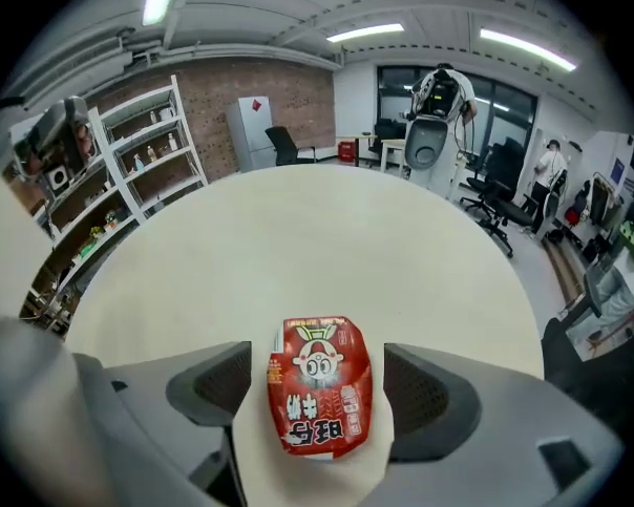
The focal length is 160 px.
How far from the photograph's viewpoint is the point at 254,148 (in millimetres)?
2127

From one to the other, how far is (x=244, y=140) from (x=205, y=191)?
2.24 metres

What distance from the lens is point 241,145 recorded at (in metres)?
2.12

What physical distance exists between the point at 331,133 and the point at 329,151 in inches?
19.41

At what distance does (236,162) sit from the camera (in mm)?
2483

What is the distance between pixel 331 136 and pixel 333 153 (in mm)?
475

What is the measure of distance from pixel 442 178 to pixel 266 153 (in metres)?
2.45

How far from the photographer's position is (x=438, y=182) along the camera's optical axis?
4.025 ft

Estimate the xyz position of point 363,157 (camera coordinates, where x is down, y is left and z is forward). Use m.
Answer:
(-2.556, -1.244, 3.842)

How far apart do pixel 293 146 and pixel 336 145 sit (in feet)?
9.55

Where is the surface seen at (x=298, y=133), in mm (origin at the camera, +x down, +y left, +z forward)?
(-2707, 398, 3130)

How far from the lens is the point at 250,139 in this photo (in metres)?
2.01

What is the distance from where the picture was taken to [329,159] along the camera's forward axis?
4.16 metres

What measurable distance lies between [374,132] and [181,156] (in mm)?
4021

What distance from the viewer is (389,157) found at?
338.2cm

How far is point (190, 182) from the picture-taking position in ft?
5.42

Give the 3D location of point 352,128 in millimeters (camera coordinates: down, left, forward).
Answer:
(-3295, -930, 3576)

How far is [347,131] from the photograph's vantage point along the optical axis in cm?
369.4
